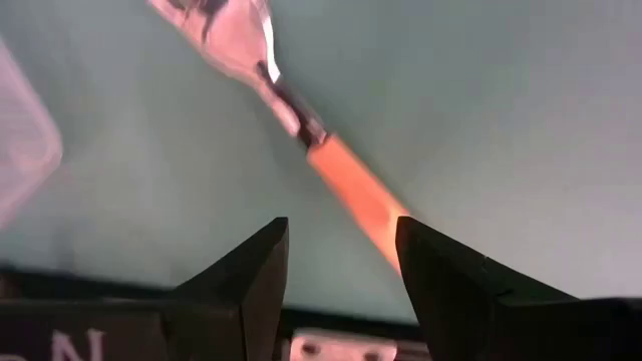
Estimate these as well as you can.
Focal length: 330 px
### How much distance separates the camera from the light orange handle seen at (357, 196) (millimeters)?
123mm

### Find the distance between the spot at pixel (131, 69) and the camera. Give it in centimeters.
10.5cm

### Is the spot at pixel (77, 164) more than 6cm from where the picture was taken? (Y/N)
Y

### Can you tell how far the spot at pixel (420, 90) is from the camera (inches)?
3.9in

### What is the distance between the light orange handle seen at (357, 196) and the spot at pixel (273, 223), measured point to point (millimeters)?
38mm

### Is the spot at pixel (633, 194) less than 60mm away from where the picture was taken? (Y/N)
N

